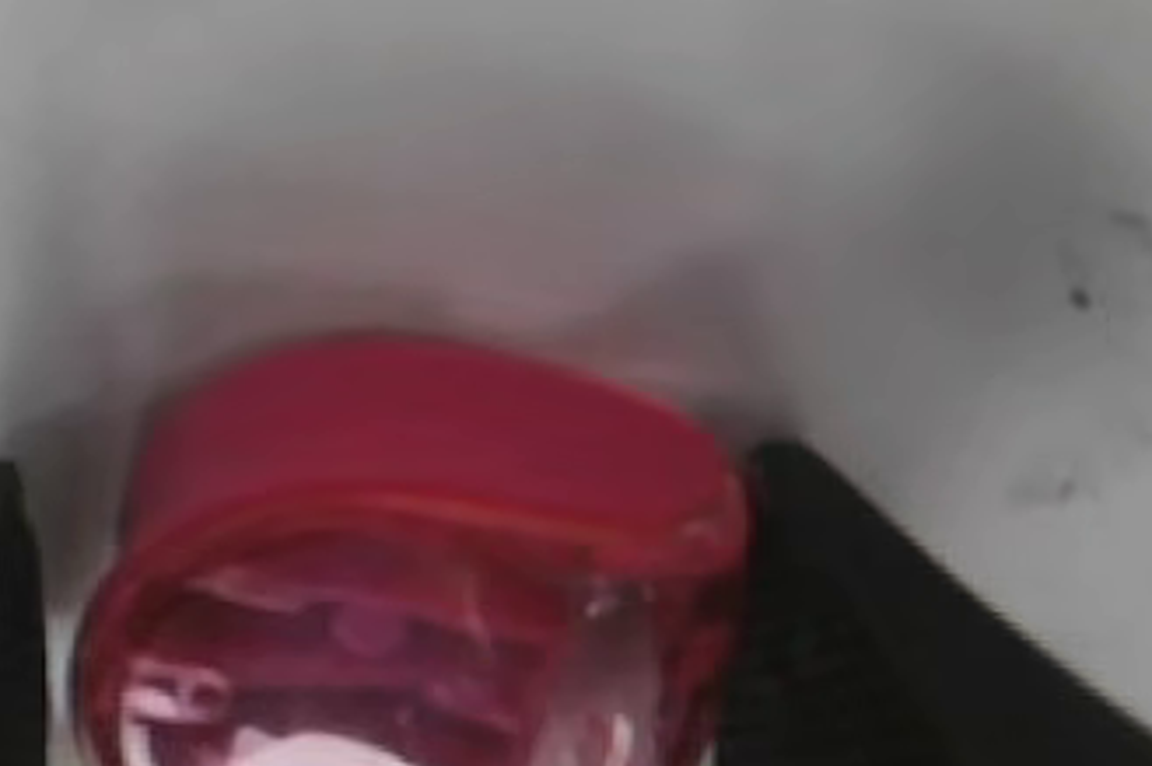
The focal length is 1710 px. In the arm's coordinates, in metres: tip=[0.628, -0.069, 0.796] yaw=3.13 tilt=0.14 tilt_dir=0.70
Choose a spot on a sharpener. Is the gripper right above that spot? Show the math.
Sharpener: at (397, 648)
Going straight down, the gripper lands at: (369, 503)
Offset right in the image ≈ 0.003 m
Offset up in the image ≈ 0.004 m
Image right, in the arm's axes = (cos(yaw), sin(yaw)) = (cos(3.13), sin(3.13)) = (-1.000, 0.012)
Image up, in the arm's axes = (-sin(yaw), cos(yaw)) = (-0.012, -1.000)
Move = offset right · image right + offset up · image up = 0.003 · (-1.000, 0.012) + 0.004 · (-0.012, -1.000) = (-0.003, -0.004) m
New position = tip + move = (0.628, -0.069) + (-0.003, -0.004) = (0.625, -0.073) m
Distance to move = √((-0.003)² + (-0.004)²) = 0.005 m
Lined up (within 0.02 m)? 0.005 < 0.02, so yes
